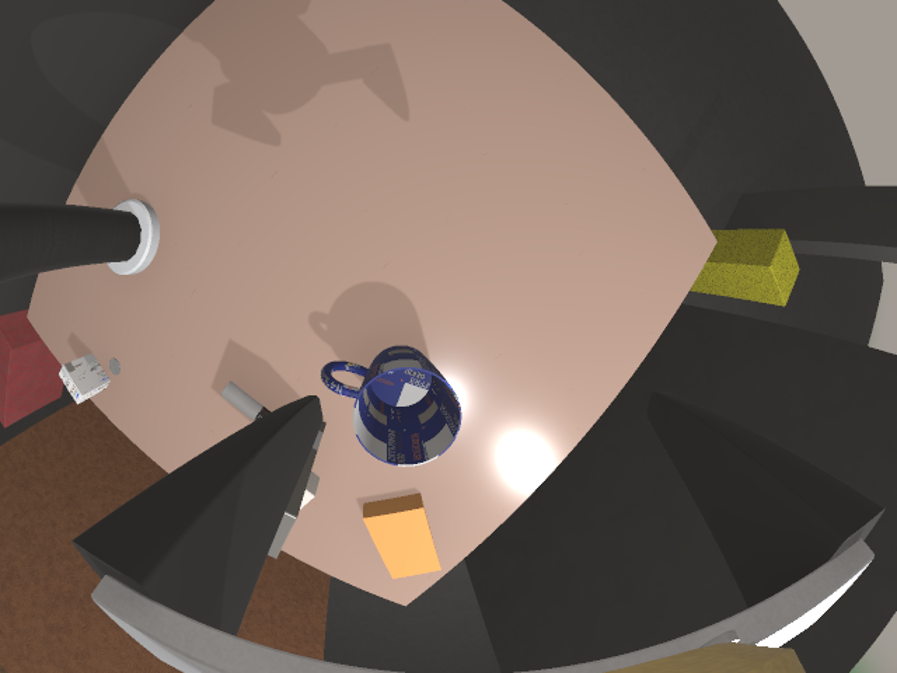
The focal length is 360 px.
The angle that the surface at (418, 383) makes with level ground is 0°.
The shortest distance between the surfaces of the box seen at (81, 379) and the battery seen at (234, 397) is 0.194 m.
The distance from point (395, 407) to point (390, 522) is 0.151 m.
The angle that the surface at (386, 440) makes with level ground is 86°.
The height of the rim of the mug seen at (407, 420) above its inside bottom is 0.111 m.
